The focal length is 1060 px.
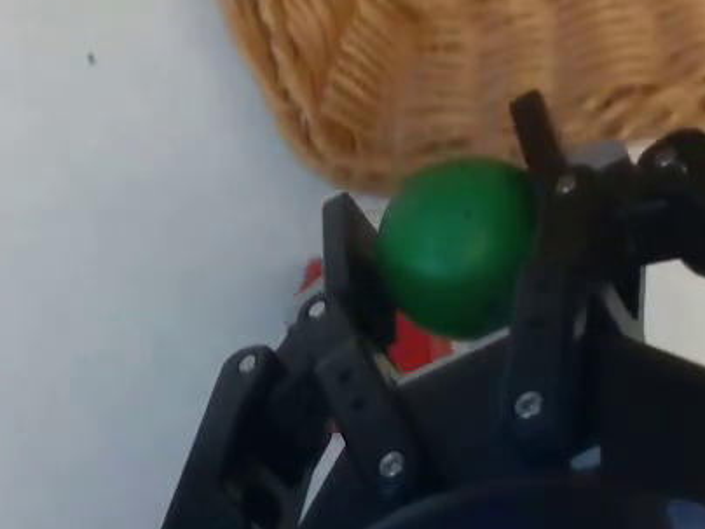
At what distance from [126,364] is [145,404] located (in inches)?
0.86

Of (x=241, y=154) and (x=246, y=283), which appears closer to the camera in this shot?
(x=241, y=154)

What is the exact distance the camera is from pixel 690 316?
15.63 inches

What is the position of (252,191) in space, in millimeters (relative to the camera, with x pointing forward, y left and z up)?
(395, 37, 27)

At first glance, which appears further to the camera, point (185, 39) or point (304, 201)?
point (304, 201)

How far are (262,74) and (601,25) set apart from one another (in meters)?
0.102

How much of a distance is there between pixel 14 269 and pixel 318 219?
0.420 ft

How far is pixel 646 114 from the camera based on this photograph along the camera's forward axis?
30.1cm

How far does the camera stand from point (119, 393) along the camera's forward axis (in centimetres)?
45.1

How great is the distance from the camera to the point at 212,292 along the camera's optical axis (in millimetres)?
419

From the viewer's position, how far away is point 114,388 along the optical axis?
1.477ft

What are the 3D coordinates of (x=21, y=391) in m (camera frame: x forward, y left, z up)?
(0.457, 0.144, -0.055)

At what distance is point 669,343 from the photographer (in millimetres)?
404

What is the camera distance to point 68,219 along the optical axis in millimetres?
411

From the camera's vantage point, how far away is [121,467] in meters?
0.472

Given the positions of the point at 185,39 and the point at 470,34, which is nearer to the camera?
the point at 470,34

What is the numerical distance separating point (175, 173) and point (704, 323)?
20.3 centimetres

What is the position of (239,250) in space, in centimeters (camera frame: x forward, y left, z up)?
(40.8, 4.3, 0.5)

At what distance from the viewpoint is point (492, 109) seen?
1.060 ft

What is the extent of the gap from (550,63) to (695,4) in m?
0.043

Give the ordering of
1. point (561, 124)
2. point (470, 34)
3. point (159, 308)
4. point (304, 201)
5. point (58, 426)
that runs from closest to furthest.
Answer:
1. point (561, 124)
2. point (470, 34)
3. point (304, 201)
4. point (159, 308)
5. point (58, 426)

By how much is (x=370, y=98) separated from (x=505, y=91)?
0.133 ft

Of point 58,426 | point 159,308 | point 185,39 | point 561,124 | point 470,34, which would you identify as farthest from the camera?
point 58,426
